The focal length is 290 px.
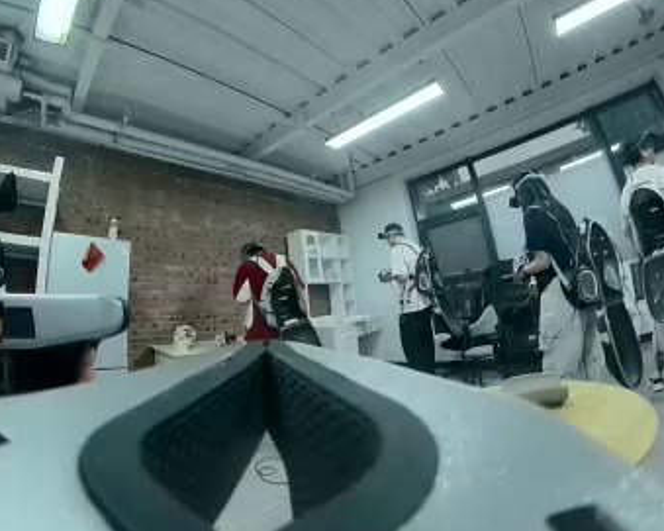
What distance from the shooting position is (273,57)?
1937 mm

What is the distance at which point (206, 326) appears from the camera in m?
2.792

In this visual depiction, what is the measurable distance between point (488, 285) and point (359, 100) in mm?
2111

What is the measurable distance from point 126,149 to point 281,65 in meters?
1.627

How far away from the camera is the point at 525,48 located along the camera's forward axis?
2192 mm

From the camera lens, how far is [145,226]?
2380mm

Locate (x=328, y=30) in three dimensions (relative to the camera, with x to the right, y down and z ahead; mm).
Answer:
(47, -1717, 1764)

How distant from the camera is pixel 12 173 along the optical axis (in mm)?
1048

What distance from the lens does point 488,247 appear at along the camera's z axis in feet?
12.477

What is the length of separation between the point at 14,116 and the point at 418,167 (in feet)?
15.783

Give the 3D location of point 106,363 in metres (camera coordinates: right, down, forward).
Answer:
(-1.368, 0.698, 1.539)

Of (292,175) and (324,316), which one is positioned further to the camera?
(324,316)

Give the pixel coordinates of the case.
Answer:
(533, 388)

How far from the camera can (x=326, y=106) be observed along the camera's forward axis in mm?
2500

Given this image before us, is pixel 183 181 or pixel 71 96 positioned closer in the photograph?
pixel 71 96

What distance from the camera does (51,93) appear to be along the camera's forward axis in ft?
4.483

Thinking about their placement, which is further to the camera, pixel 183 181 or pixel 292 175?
pixel 292 175

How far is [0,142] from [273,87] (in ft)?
8.236
